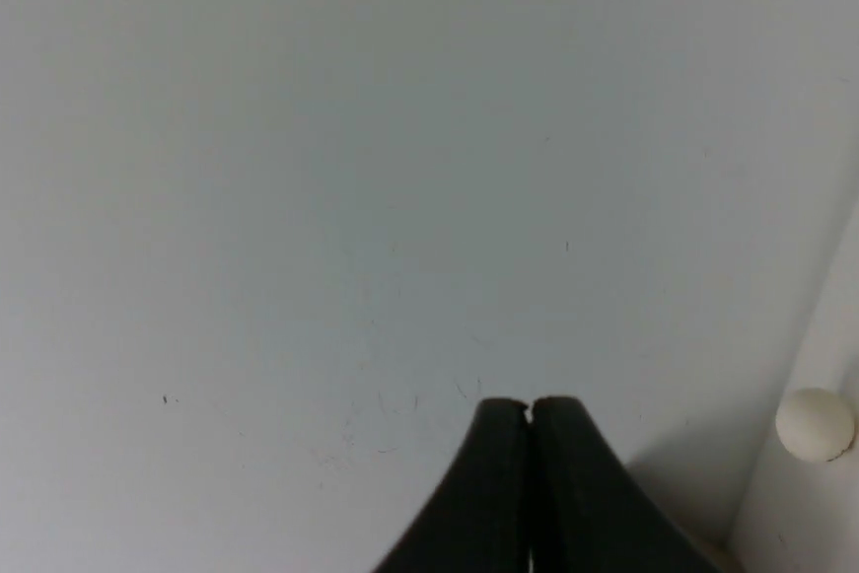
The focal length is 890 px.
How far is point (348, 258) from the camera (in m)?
0.564
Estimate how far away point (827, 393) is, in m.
0.508
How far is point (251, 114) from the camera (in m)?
0.535
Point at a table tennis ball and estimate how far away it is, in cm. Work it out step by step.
Position in the image: (813, 416)
Edge pixels: (776, 425), (855, 425)
Size in pixels = 855 - 776 = 79 px
Physical size ≈ 4.2 cm
Depth = focal length × physical size / size in pixels = 890 × 4.2 / 79 = 47.3 cm
